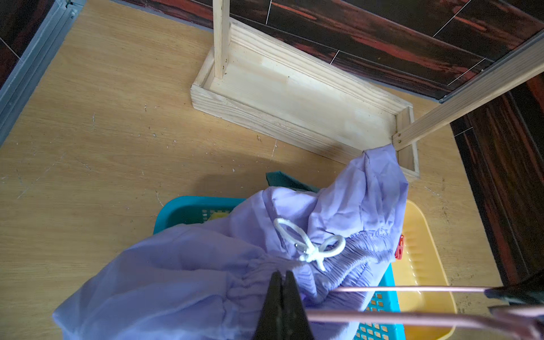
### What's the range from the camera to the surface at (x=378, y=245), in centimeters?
23.5 centimeters

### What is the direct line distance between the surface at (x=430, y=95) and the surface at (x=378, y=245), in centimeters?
75.2 centimeters

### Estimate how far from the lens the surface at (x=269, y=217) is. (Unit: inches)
8.4 inches

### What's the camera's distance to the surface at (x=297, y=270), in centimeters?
13.3 centimeters

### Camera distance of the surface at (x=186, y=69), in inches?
17.1 inches

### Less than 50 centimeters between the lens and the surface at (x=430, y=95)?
no

